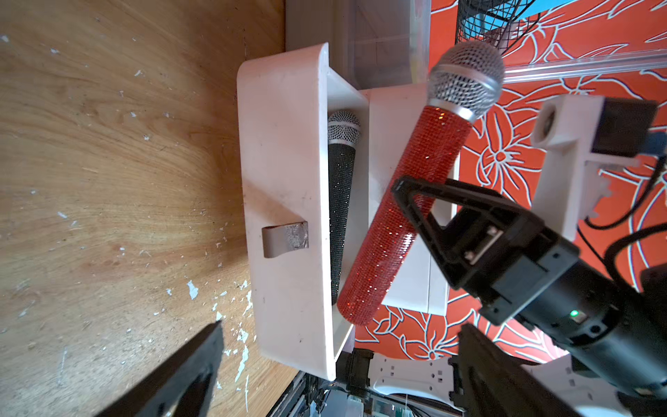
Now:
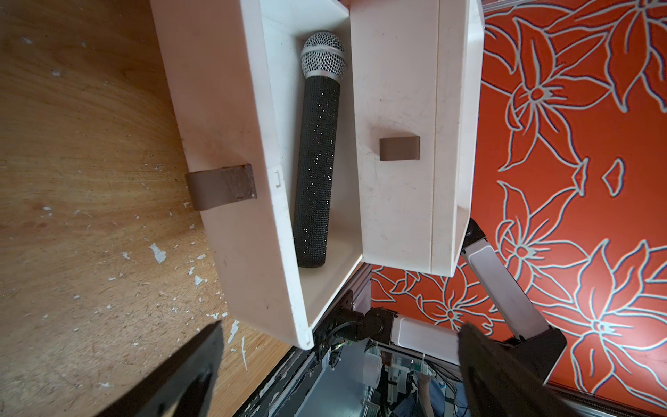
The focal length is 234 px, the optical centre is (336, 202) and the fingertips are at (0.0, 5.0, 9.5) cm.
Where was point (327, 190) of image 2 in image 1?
[342, 237]
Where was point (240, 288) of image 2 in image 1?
[276, 323]
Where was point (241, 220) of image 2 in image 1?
[290, 265]
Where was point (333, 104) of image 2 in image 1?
[350, 166]
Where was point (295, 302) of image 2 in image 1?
[328, 336]
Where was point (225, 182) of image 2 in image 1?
[288, 235]
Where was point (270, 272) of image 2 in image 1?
[310, 309]
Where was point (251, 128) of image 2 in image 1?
[313, 196]
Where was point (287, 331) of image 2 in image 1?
[317, 363]
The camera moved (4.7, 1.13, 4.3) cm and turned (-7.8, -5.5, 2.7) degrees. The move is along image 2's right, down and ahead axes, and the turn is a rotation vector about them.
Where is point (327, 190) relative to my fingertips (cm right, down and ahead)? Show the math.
Same point in image 1: (342, 237)
Lens distortion: small
Without the rotation = (342, 237) rotated by (7.8, 5.5, -2.7) degrees = (365, 204)
Parallax in x = 365 - 327 = 38 px
Pixels from centre = 365 - 336 = 29 px
Depth = (focal length × move right - pixels from centre × move ahead) / parallax = (234 × 4.7 - 29 × 4.3) / 38 = (1099.8 - 124.7) / 38 = 975.1 / 38 = 25.7 cm
Right of the camera = (x - centre x) × depth / focal length = (327 - 336) × 25.7 / 234 = -1.0 cm
Down from the camera = (y - centre y) × depth / focal length = (190 - 202) × 25.7 / 234 = -1.3 cm
Offset = (right, down, depth) - fingertips = (-1.0, -1.3, 25.7) - (0.0, 5.0, 9.5) = (-1.0, -6.3, 16.2) cm
Would the fingertips close on that exact spot? no
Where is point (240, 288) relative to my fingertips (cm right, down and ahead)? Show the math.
Same point in image 1: (276, 323)
Lens distortion: small
Without the rotation = (276, 323) rotated by (7.8, 5.5, -2.7) degrees = (307, 285)
Parallax in x = 307 - 240 = 67 px
Pixels from centre = 307 - 336 = -29 px
Depth = (focal length × move right - pixels from centre × move ahead) / parallax = (234 × 4.7 - (-29) × 4.3) / 67 = (1099.8 - (-124.7)) / 67 = 1224.5 / 67 = 18.3 cm
Right of the camera ≈ -7.5 cm
Down from the camera ≈ 6.3 cm
Offset = (right, down, depth) - fingertips = (-7.5, 6.3, 18.3) - (0.0, 5.0, 9.5) = (-7.5, 1.3, 8.8) cm
Would the fingertips close on that exact spot? no
